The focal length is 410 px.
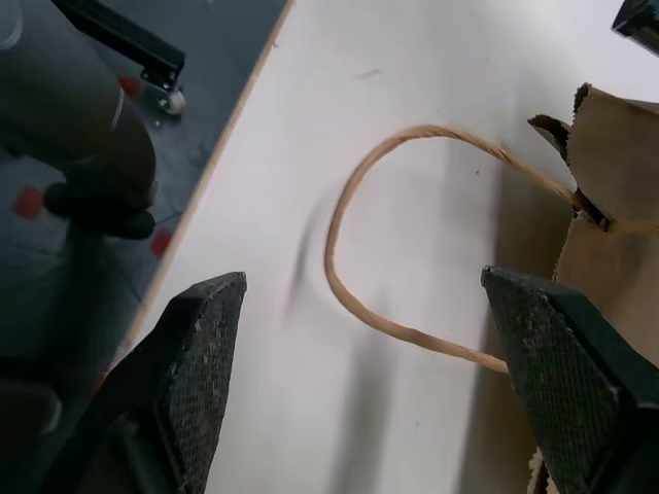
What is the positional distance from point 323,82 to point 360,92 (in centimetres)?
1.7

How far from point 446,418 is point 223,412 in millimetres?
99

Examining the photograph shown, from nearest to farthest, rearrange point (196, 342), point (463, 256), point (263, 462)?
point (196, 342)
point (263, 462)
point (463, 256)

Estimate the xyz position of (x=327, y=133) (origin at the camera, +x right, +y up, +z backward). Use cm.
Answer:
(0.1, 4.5, -16.0)

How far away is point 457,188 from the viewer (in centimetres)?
18.3

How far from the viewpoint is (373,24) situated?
18.7cm

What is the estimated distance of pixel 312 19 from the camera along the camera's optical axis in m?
0.172

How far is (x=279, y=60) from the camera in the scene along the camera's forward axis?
0.522 ft

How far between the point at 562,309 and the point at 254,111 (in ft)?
0.390

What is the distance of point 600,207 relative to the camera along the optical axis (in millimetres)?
164

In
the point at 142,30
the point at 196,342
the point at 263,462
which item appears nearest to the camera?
the point at 196,342

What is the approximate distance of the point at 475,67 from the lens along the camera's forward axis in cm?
20.9

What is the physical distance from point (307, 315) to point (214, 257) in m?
0.036

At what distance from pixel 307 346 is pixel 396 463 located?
51 millimetres

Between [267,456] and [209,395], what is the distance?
5.7 cm

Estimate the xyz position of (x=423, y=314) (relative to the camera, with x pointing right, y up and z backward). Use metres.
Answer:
(0.038, -0.026, -0.156)

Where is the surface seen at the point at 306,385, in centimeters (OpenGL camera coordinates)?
(-0.6, -4.4, -13.1)

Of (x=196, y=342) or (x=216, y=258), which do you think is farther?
(x=216, y=258)

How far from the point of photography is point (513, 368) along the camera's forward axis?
0.089 m

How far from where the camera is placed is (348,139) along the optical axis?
163 mm

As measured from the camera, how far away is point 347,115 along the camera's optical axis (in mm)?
166

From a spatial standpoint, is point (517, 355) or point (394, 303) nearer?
point (517, 355)

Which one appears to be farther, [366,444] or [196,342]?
[366,444]
